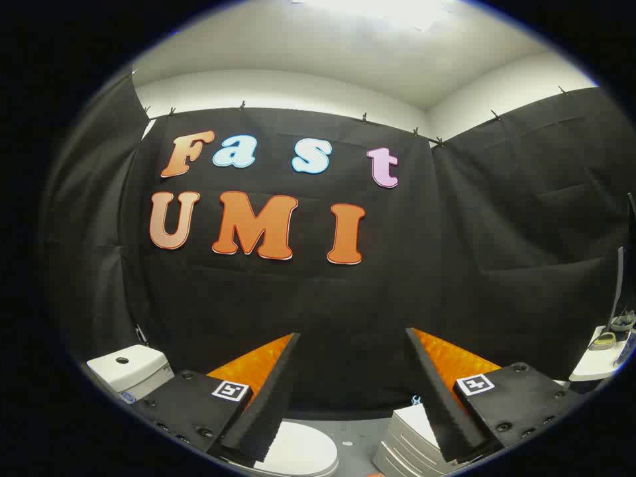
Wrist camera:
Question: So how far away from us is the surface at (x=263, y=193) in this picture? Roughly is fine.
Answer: Estimated at 43in.

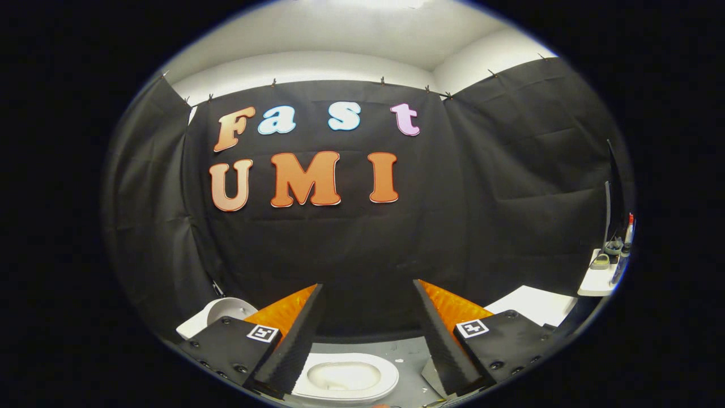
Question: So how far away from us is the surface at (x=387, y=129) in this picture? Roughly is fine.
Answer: Estimated at 45in.

